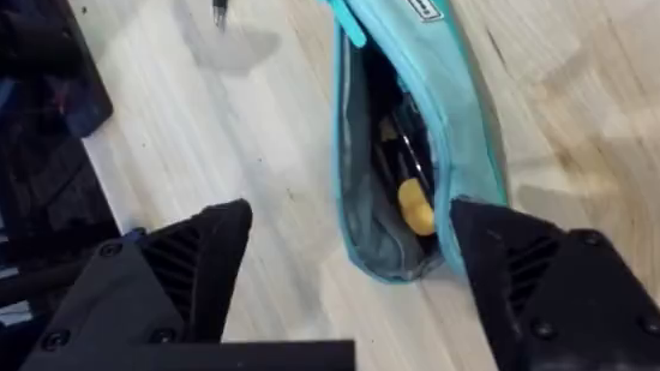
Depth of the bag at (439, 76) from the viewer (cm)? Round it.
Approximately 25 centimetres.

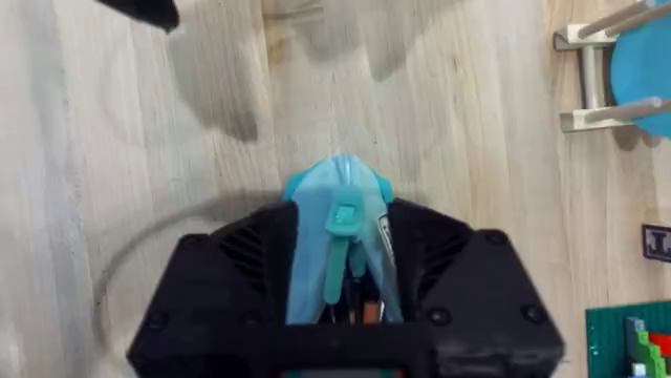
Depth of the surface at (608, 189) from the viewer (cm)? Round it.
Approximately 32 centimetres.

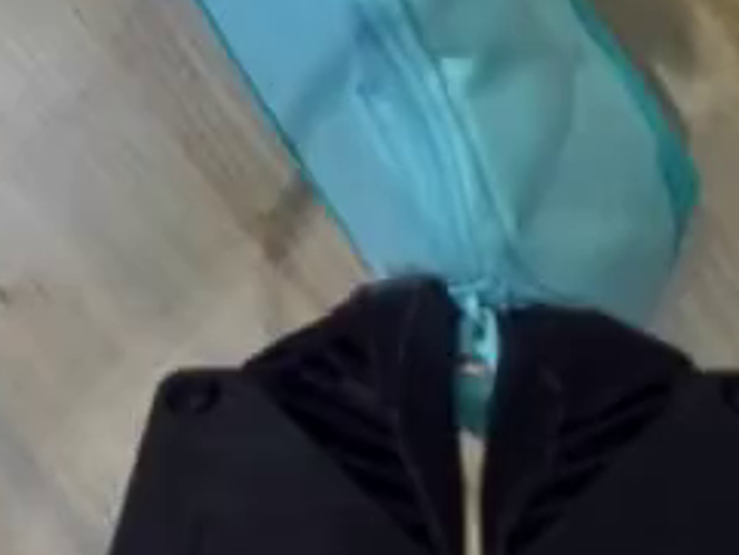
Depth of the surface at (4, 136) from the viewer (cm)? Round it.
Approximately 33 centimetres.

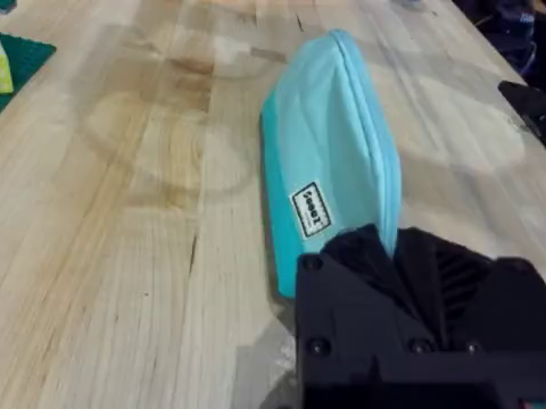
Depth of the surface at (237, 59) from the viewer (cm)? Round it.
Approximately 44 centimetres.

